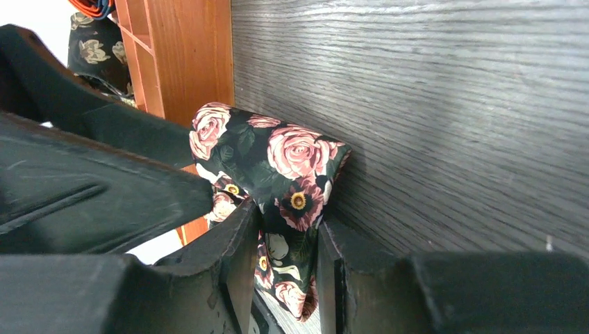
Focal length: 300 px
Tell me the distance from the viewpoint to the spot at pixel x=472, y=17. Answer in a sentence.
I'd estimate 72 mm.

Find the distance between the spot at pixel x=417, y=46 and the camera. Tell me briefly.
Roughly 86 mm from the viewpoint.

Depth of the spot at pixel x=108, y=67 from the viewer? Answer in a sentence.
It's 306 mm away.

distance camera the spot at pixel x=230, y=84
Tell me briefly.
About 206 mm.

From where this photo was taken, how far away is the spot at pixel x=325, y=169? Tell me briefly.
108 mm, roughly.

